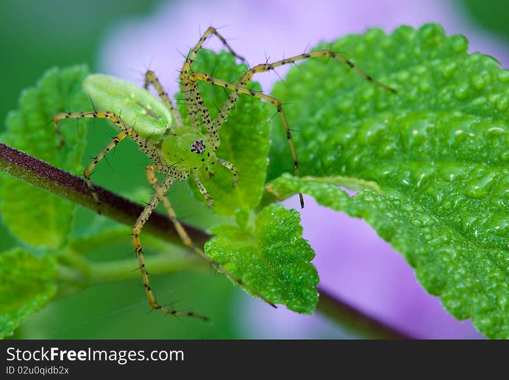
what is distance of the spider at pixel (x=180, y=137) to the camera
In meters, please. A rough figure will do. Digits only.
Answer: 0.08
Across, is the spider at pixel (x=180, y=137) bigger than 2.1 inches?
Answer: no
